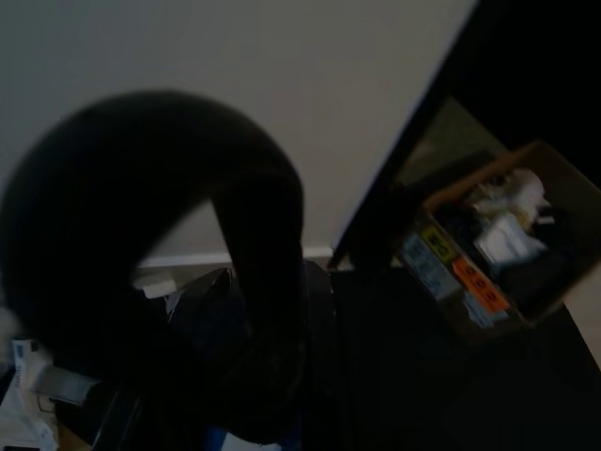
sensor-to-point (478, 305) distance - 70.9 cm
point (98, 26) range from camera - 32.5 cm
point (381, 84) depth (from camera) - 42.8 cm
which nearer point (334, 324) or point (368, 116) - point (334, 324)
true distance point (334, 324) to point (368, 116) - 42.2 cm
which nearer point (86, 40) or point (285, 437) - point (285, 437)
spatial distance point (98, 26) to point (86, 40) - 1.8 cm
